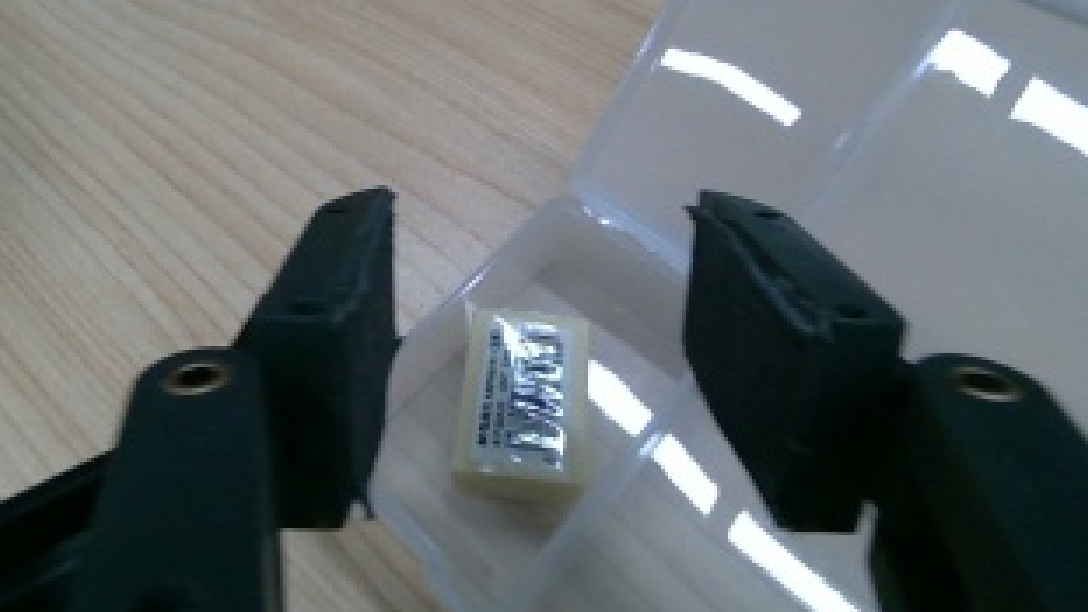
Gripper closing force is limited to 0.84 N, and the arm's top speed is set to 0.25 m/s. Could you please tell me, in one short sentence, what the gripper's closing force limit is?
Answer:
The gripper's closing force limit is 0.84 N.
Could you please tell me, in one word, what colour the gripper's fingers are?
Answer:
Black
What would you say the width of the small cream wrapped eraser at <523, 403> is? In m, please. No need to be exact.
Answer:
0.02
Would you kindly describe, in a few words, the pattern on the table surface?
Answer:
Light wood grain lines
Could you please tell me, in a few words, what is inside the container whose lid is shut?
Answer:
The container's lid is actually open.
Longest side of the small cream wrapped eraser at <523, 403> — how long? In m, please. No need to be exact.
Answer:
0.04
